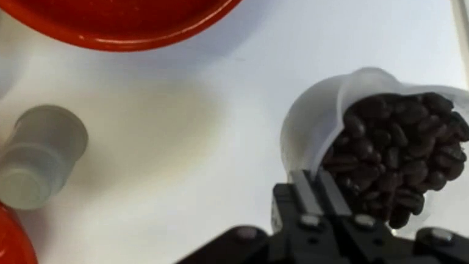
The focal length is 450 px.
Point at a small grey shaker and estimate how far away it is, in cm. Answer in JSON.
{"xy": [42, 155], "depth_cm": 23.5}
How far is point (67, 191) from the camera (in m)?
0.311
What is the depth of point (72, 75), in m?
0.277
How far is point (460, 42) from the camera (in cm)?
29.5
